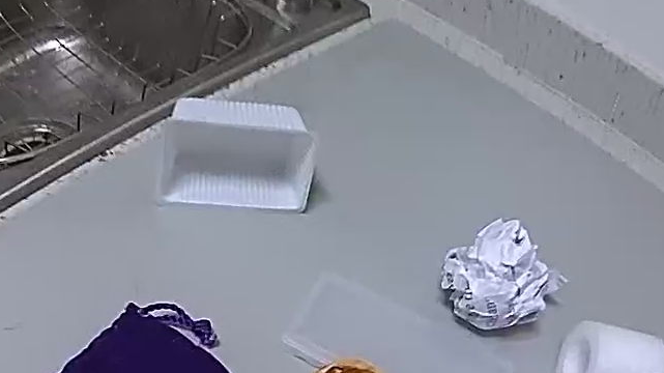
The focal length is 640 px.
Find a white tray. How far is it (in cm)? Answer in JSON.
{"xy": [236, 171], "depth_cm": 34.0}
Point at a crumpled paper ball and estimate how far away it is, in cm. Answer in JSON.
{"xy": [495, 275], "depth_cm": 28.9}
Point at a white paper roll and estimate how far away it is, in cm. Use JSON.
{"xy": [612, 366], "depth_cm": 26.9}
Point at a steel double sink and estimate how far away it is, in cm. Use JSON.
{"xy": [16, 20], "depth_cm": 59.2}
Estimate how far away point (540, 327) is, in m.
0.327
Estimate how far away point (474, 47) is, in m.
0.518
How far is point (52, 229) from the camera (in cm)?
30.5
